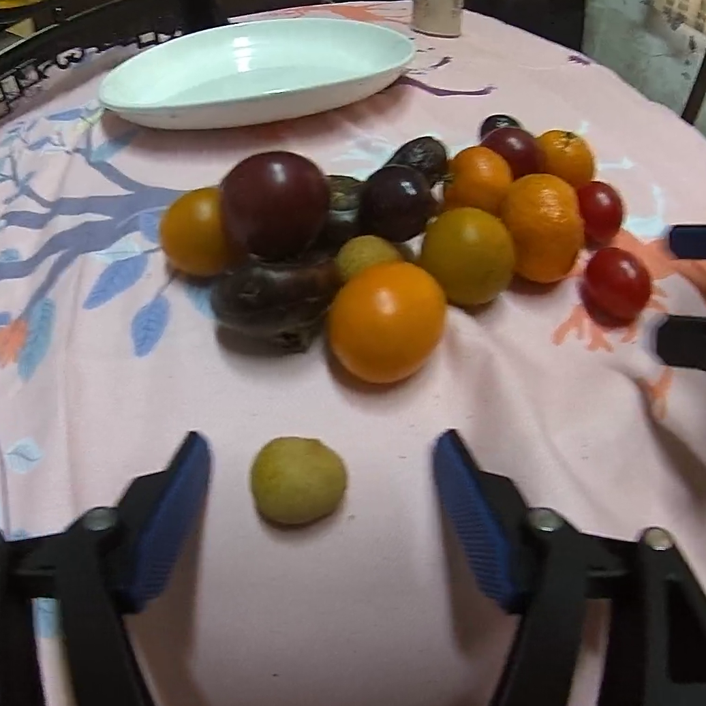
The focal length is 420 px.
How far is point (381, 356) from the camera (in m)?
0.123
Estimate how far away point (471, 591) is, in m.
0.096
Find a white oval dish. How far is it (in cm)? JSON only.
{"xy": [251, 74], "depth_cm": 31.5}
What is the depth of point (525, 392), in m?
0.124
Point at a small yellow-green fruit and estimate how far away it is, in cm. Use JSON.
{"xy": [298, 480], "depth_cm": 10.3}
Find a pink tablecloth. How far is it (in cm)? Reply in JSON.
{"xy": [47, 441], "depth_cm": 12.6}
